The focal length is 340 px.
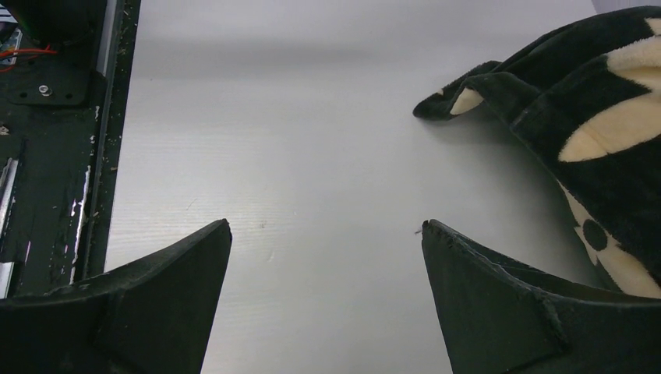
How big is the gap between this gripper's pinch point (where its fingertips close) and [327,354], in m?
0.215

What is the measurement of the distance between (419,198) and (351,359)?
185 mm

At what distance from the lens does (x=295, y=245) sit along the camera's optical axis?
0.343m

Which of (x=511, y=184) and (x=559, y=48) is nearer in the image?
(x=559, y=48)

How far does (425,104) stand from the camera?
41.9 cm

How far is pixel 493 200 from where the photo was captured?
40.1 centimetres

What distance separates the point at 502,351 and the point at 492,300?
1.2 centimetres

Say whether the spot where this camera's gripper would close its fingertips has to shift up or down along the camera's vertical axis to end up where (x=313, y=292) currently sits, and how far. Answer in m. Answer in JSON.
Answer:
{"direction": "down", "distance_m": 0.086}

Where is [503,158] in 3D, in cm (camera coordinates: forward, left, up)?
(42.5, -22.2, 3.8)

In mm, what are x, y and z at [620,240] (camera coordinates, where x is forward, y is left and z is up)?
(260, -227, -41)

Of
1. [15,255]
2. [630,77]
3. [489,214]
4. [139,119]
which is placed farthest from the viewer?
[489,214]

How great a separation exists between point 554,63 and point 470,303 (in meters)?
0.297

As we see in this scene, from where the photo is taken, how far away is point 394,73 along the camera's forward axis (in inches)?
17.45

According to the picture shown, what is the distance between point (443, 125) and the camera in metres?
0.427

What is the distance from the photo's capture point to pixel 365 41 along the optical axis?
45.4cm

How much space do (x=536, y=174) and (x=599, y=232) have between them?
5.62 inches

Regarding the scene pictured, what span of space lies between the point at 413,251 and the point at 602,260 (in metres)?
0.169

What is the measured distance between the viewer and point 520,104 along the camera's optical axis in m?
0.308

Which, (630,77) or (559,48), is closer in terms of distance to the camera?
(630,77)

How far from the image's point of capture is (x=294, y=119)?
0.394 m

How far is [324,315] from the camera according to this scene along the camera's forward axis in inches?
12.79

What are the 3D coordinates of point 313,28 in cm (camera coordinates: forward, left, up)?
(44.6, 2.0, 21.2)

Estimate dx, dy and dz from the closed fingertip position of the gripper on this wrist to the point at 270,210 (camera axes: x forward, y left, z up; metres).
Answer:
(0.202, 0.059, -0.007)

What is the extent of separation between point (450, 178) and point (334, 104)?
0.545ft

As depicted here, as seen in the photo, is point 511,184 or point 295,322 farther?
point 511,184

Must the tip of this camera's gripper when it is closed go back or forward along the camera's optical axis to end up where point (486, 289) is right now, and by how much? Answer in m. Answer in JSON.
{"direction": "back", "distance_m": 0.062}

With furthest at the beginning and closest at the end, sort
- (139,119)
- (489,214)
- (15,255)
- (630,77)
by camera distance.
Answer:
1. (489,214)
2. (139,119)
3. (15,255)
4. (630,77)
